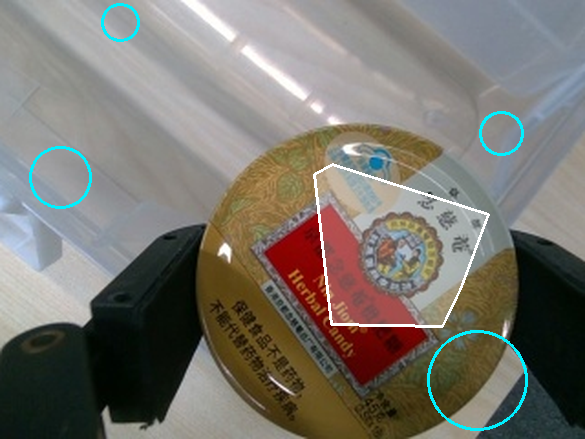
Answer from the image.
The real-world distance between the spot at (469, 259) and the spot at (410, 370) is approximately 2.3 cm.
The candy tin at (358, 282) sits 7.2 cm from the camera.
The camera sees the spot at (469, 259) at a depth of 7.2 cm.
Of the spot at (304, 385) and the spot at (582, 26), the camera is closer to the spot at (304, 385).
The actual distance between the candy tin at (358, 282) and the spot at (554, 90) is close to 23.5 cm.
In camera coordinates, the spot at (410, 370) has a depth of 7.2 cm.
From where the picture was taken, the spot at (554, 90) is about 23.3 cm away.
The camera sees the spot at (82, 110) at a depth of 23.1 cm.
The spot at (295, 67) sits 23.3 cm from the camera.
